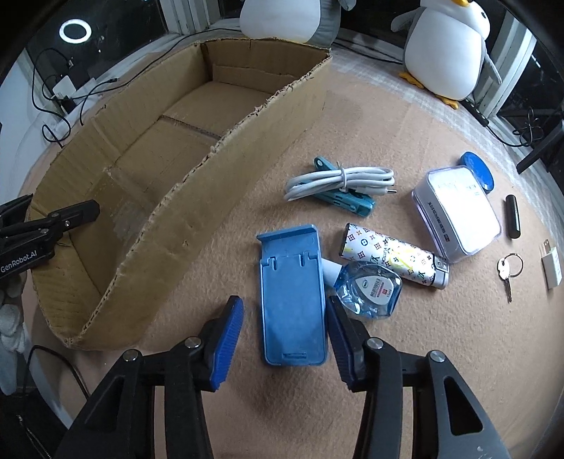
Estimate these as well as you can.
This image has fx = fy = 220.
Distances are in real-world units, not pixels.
Operator: Calculate the distance from the spot at (x=286, y=287) to the spot at (x=136, y=95). Roughly is fine.
Robot: 0.23 meters.
Operator: Give the depth of the spot at (x=157, y=168) relative to the camera. Roughly is fine.
Robot: 0.16 meters.
Operator: How far from the camera would you say the spot at (x=330, y=183) is? Roughly is fine.
Robot: 0.12 meters.
